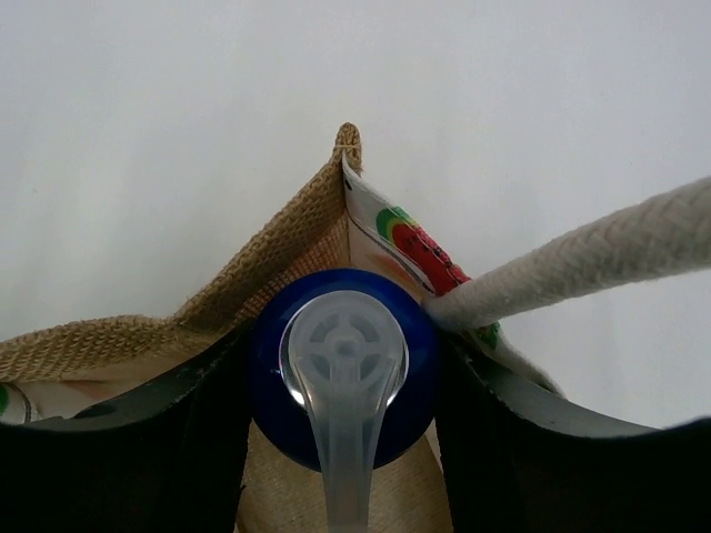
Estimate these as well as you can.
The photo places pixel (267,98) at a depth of 0.30 m.
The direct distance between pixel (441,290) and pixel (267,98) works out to 0.24 m.
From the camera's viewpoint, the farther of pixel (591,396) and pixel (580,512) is pixel (591,396).
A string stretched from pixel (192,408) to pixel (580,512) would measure 0.07 m.
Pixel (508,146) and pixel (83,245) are 0.28 m apart.
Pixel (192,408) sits 0.09 m from the camera.
